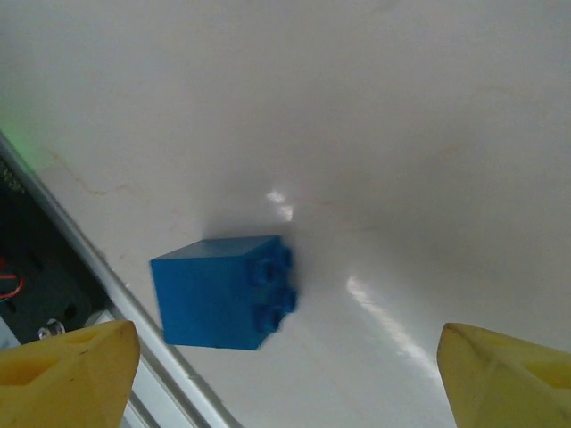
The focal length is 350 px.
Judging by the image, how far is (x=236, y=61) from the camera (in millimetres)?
132

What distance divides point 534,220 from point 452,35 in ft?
0.199

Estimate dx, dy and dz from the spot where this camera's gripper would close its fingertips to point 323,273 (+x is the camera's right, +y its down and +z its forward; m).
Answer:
(0.014, -0.011, 0.038)

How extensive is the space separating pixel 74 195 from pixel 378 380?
0.545 feet

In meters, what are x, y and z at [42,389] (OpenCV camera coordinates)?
(-0.042, 0.030, 0.060)

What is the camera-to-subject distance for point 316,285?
0.134 meters

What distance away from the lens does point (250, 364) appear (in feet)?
0.501

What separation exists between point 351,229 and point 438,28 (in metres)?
0.069

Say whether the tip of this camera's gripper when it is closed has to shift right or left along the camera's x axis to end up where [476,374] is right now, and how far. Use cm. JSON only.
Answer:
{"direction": "right", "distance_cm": 4.1}

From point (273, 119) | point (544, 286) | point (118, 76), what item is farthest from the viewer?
point (118, 76)

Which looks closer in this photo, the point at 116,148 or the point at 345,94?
the point at 345,94

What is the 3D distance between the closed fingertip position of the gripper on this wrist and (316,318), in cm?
4.5

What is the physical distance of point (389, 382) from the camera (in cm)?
13.0

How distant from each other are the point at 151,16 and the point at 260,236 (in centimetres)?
10.1

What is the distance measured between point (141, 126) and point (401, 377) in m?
0.147

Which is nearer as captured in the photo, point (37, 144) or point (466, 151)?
point (466, 151)

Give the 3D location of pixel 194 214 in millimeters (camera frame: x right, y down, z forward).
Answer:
(-38, 0, 150)

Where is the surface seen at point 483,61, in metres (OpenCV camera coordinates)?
(0.059, -0.045, 0.102)

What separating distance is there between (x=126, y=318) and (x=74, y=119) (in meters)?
0.102

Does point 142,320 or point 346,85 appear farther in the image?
point 142,320

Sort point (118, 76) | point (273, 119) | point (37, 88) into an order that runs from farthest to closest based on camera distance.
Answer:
point (37, 88) > point (118, 76) > point (273, 119)

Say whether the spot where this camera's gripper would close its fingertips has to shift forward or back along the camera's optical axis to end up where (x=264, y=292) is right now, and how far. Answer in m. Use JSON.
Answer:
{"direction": "forward", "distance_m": 0.022}

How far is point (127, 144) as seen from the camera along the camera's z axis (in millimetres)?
159

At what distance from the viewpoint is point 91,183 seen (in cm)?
17.1

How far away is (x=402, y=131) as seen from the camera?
11.4 cm

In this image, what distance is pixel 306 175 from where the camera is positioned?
0.129m

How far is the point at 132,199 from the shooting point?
16.2cm
